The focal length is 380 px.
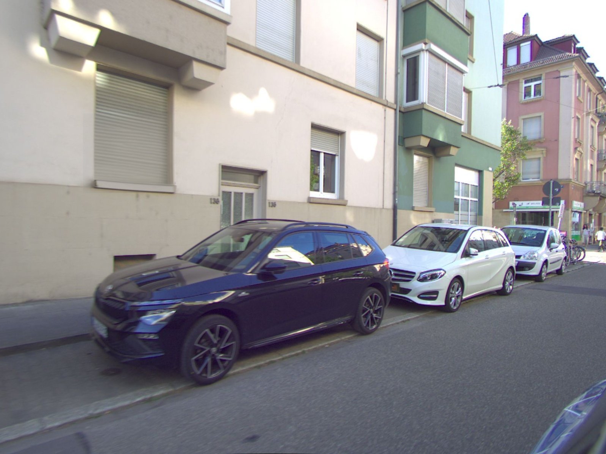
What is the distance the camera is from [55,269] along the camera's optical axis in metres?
5.87

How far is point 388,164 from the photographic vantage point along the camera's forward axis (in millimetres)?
12741

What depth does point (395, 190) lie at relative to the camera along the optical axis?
13.0 m

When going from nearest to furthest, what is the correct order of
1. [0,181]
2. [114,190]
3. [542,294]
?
[0,181] → [114,190] → [542,294]

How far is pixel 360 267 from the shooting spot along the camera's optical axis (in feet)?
16.9

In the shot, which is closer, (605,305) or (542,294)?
(605,305)

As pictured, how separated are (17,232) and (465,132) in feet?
53.8

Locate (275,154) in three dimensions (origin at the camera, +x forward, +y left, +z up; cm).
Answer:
(923, 70, 172)

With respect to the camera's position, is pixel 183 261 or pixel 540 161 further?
pixel 540 161

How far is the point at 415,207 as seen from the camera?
1388cm

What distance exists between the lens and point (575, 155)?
101 ft

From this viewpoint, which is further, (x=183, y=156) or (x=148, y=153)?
(x=148, y=153)

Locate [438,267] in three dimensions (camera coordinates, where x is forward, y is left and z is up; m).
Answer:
(6.85, -2.38, -0.68)

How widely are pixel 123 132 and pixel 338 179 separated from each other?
6786mm

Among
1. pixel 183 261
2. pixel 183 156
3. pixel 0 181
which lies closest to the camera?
pixel 183 261

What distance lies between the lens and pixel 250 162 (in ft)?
28.6

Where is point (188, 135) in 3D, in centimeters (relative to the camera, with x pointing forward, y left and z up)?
(757, 237, 182)

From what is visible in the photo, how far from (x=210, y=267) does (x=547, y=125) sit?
35.6 m

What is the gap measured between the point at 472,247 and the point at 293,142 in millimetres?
4807

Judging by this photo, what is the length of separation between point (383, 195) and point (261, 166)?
517 centimetres

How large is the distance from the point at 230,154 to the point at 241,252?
434cm

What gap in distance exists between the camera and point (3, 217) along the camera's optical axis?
5.38 meters

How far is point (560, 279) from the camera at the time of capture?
445 inches
